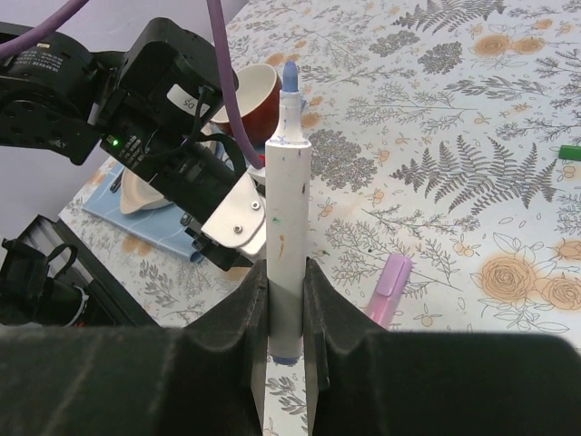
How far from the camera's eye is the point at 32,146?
24.9cm

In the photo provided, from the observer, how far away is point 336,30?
61.6 cm

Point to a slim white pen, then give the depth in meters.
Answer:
[285,191], 0.102 meters

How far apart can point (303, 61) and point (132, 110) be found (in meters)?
0.420

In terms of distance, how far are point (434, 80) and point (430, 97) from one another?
0.031 metres

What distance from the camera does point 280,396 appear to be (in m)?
0.336

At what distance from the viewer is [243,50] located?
725mm

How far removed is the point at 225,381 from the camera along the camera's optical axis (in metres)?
0.051

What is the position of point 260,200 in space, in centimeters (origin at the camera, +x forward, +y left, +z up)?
(24.2, 2.1, 1.5)

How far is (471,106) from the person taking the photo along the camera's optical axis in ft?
1.354

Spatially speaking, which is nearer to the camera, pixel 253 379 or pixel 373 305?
pixel 253 379

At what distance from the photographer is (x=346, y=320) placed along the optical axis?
0.084m

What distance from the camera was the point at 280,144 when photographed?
0.096 meters

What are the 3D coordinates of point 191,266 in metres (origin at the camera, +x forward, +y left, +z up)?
(0.473, 0.132, -0.059)

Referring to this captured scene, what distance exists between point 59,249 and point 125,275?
0.105 m

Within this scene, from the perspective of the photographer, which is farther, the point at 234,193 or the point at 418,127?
the point at 418,127

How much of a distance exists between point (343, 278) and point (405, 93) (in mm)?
267
